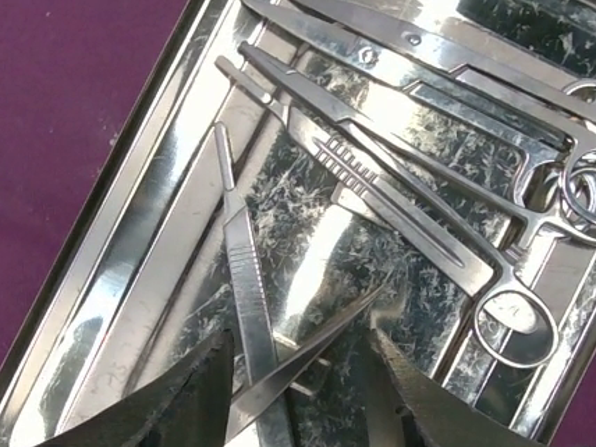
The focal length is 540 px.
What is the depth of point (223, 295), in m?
0.182
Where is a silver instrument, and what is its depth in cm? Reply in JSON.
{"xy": [256, 336], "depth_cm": 18.0}
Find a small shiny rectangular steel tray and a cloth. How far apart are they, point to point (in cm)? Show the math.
Small shiny rectangular steel tray: pixel (135, 290), depth ≈ 18.3 cm
Cloth: pixel (24, 22), depth ≈ 18.7 cm
Gap across the image ≈ 10.2 cm
Depth gap = 18.7 - 18.3 = 0.4 cm
Distance = sqrt(gap across the image^2 + depth gap^2) = sqrt(10.2^2 + 0.4^2) = 10.2 cm
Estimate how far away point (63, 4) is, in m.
0.187
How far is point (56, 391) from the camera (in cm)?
18.2
